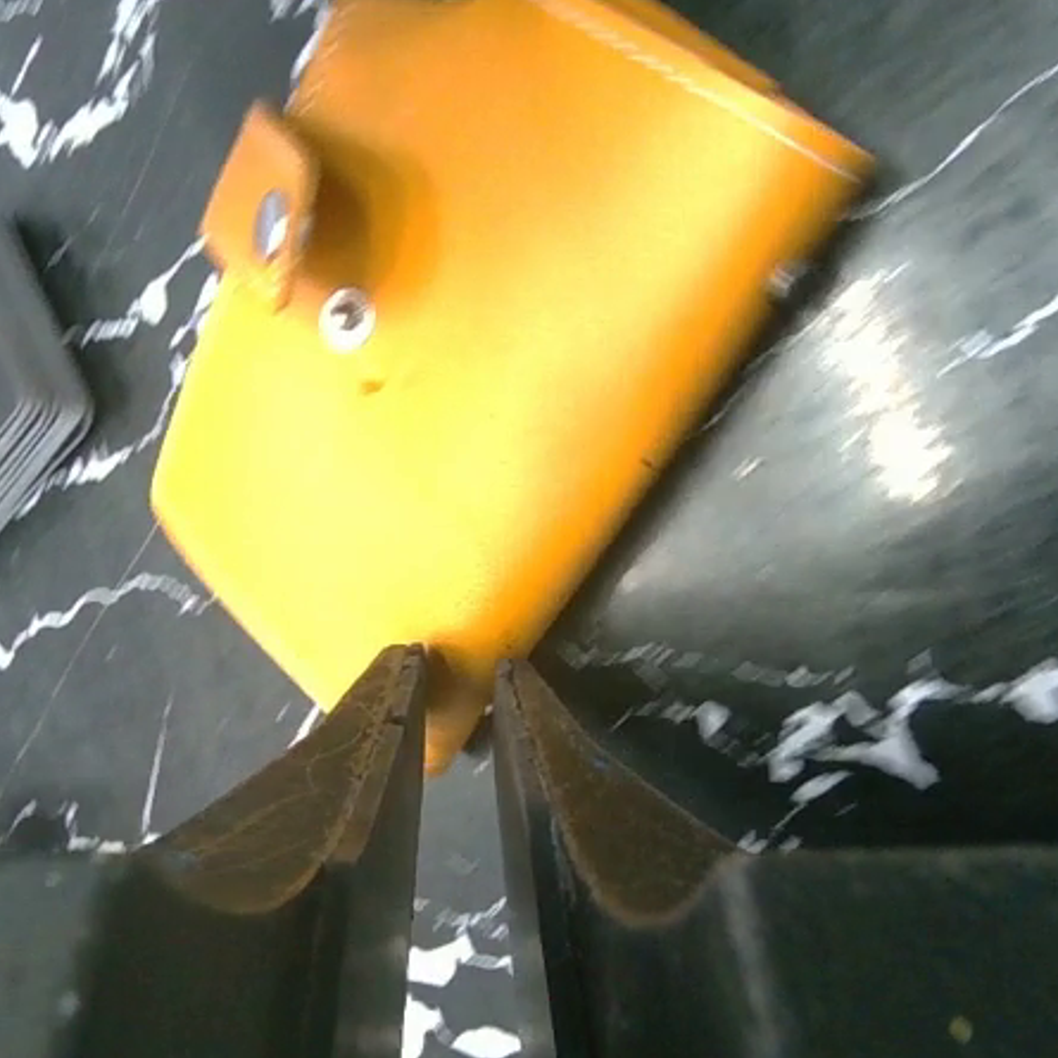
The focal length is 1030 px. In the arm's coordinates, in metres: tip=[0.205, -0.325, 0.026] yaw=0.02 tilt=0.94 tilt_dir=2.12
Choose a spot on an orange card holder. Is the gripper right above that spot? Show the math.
Orange card holder: pixel (521, 205)
Where the gripper would land: (454, 676)
Error right in the image ≈ 0.014 m
Error up in the image ≈ 0.064 m
Image right, in the arm's axes = (cos(yaw), sin(yaw)) = (cos(0.02), sin(0.02)) = (1.000, 0.020)
Image up, in the arm's axes = (-sin(yaw), cos(yaw)) = (-0.020, 1.000)
Move = error right * image right + error up * image up = 0.014 * (1.000, 0.020) + 0.064 * (-0.020, 1.000) = (0.013, 0.064) m
Target = tip + move = (0.205, -0.325) + (0.013, 0.064) = (0.218, -0.261) m
Length of the move = sqrt(0.013^2 + 0.064^2) = 0.065 m
Lined up (within 0.02 m)? 0.065 >= 0.02, so no
